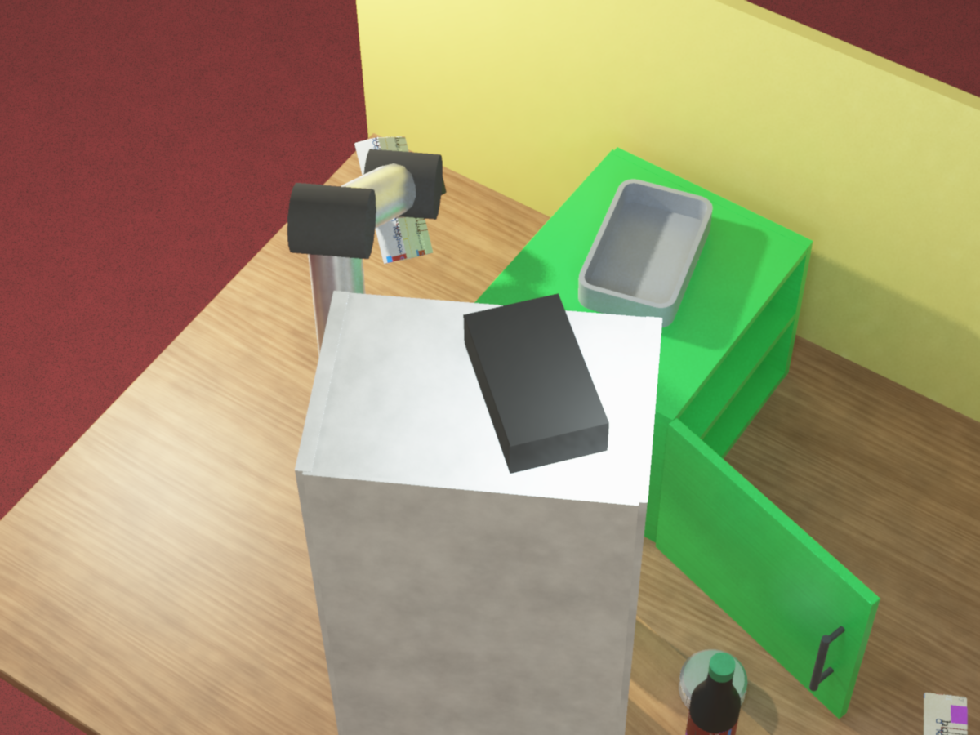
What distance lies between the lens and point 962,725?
239.2 cm

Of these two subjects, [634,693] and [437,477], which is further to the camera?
[634,693]

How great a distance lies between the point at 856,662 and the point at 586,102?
34.90 inches

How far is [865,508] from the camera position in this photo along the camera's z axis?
2593 millimetres

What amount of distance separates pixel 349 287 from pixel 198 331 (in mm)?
751

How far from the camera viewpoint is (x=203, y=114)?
4.085m

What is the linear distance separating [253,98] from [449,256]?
1.378 meters

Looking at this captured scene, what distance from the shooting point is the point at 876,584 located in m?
2.520

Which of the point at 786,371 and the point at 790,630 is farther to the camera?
the point at 786,371

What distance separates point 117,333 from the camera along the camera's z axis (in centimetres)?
372.1

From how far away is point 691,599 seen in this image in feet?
8.231

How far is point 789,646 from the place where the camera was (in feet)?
7.868

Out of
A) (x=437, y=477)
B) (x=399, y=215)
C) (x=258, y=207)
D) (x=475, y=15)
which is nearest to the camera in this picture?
(x=437, y=477)

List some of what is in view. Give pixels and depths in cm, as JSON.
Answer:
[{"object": "tray", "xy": [645, 251], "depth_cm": 249.7}]

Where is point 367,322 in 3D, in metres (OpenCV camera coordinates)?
(-0.117, -0.043, 1.818)

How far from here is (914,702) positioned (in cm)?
241.3

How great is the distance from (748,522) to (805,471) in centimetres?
35.2

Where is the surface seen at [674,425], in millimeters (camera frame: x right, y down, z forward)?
(227, 71, 2330)
